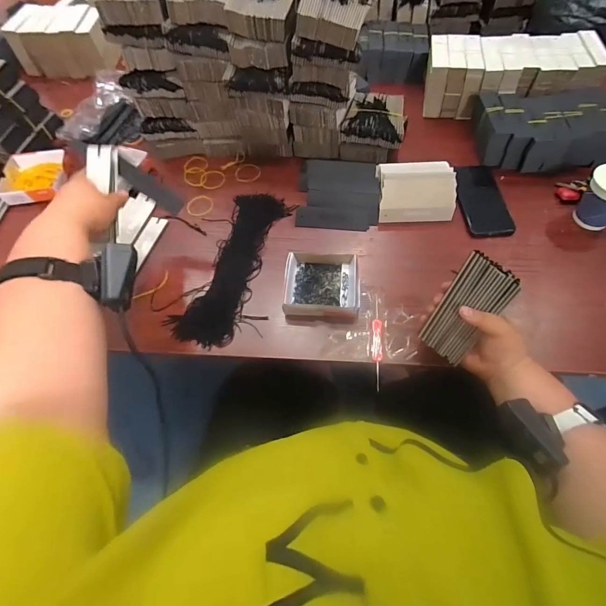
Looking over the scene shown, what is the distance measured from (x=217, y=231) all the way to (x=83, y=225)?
245 mm

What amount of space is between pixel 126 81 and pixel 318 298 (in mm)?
519

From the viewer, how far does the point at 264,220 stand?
25.68 inches

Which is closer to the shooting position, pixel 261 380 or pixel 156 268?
pixel 156 268

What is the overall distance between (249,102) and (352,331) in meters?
0.44

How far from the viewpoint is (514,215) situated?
0.60 metres

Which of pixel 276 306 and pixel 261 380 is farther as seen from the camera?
pixel 261 380

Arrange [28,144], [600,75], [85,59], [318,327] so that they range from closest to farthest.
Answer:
[318,327] < [600,75] < [28,144] < [85,59]

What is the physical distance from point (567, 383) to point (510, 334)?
2.180ft

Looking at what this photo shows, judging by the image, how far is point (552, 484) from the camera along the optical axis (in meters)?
0.35

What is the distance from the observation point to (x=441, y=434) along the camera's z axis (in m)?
0.56

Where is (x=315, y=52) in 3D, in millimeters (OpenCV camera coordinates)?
(20, -394, 549)

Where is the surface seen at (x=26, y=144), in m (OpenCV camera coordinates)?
(-0.558, -0.323, 0.754)

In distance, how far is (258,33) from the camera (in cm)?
53.7

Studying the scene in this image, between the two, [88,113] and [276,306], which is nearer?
[276,306]

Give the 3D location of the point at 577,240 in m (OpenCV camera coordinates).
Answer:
(0.476, -0.108, 0.598)

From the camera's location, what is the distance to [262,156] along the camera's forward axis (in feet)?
2.43

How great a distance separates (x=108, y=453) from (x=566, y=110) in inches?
33.44

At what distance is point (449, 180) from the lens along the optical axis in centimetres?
61.9

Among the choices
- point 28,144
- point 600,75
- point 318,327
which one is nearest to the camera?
point 318,327

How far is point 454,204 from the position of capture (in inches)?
23.41

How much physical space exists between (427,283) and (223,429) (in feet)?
1.51

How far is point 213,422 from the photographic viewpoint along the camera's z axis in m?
0.68
